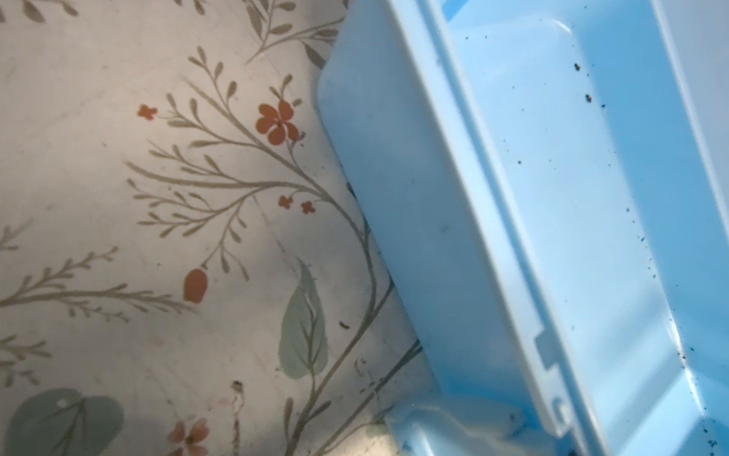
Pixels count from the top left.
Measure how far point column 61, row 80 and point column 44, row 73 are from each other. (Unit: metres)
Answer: roughly 0.003 metres
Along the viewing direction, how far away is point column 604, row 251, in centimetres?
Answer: roughly 16.7 centimetres
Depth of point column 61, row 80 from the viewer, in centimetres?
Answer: roughly 12.0 centimetres
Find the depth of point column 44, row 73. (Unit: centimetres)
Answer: roughly 11.9 centimetres
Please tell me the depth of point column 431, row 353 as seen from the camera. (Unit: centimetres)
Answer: roughly 13.2 centimetres
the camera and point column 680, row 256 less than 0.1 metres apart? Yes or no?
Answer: no
